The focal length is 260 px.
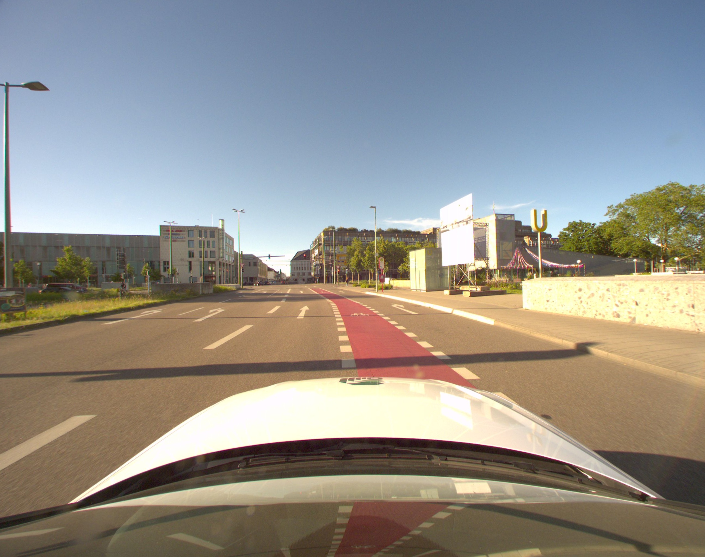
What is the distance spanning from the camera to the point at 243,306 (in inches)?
591

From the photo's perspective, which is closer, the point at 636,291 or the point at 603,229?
the point at 636,291

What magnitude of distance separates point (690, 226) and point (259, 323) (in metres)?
86.5

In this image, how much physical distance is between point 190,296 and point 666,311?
2526 centimetres

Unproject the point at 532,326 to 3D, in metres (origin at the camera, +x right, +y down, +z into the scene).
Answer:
(4.85, 1.37, 7.33)

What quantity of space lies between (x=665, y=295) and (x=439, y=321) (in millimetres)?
5974

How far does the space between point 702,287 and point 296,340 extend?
33.1ft

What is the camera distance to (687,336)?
5902 mm

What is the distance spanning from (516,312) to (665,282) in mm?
3876

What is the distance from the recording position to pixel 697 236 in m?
63.4

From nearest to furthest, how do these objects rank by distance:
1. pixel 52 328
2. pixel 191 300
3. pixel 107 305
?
pixel 52 328
pixel 107 305
pixel 191 300

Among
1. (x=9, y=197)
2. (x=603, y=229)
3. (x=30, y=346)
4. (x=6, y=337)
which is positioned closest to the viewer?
(x=30, y=346)

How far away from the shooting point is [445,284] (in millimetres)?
25646

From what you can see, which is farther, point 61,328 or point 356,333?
point 61,328

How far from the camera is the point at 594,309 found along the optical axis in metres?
8.86

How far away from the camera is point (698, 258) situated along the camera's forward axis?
205 feet

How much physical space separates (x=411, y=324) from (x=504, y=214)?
5315cm

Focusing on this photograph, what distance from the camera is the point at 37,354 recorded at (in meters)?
5.36

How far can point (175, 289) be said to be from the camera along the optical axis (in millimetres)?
22488

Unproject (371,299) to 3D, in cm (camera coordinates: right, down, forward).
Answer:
(103, 161, 1961)

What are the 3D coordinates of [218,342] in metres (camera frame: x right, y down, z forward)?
(-3.34, 1.56, 6.33)

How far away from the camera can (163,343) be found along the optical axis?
6.30 meters
